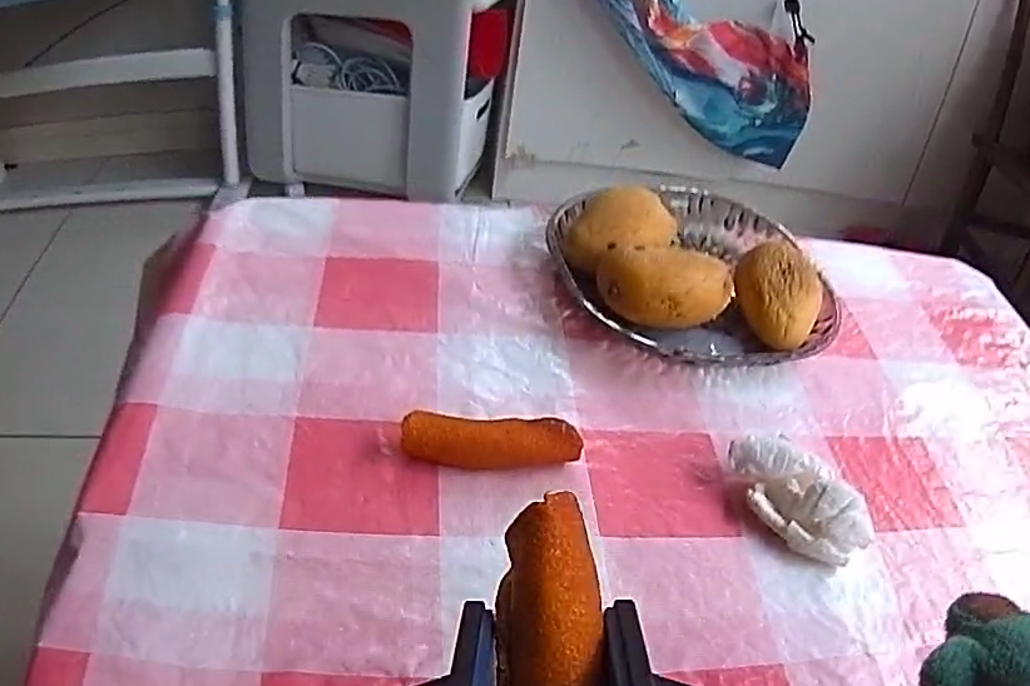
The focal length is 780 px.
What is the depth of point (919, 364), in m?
0.38
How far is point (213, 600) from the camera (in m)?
0.23
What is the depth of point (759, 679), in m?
0.24
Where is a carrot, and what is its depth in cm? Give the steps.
Location: (450, 440)
Edge pixels: (399, 437), (582, 447)
Size in the image = √((582 - 399)² + (447 - 437)²) = 183 px
Physical size ≈ 6.7 cm
Depth = focal length × physical size / size in the image = 780 × 6.7 / 183 = 28.6 cm
